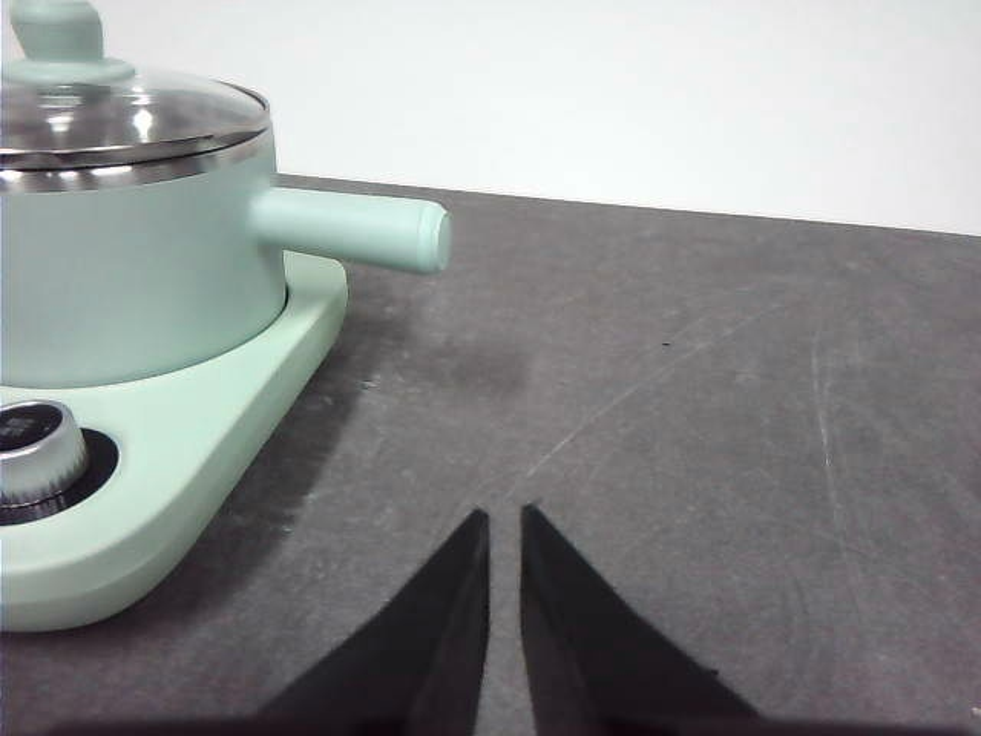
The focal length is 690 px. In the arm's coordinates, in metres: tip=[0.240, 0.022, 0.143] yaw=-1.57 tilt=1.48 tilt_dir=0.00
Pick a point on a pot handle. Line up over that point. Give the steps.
Pot handle: pixel (396, 233)
Where the gripper would land: below the picture
Offset right in the picture ≈ -0.045 m
Offset up in the picture ≈ 0.185 m
Picture right, in the arm's axes = (cos(yaw), sin(yaw)) = (cos(-1.57), sin(-1.57)) = (0.001, -1.000)
Picture up, in the arm's axes = (-sin(yaw), cos(yaw)) = (1.000, 0.001)
Move = offset right × picture right + offset up × picture up = -0.045 × (0.001, -1.000) + 0.185 × (1.000, 0.001) = (0.185, 0.045) m
New position = tip + move = (0.240, 0.022) + (0.185, 0.045) = (0.425, 0.067) m
Distance to move = √(0.185² + 0.045²) = 0.190 m
Already lined up (within 0.02 m)? 0.190 ≥ 0.02, so no
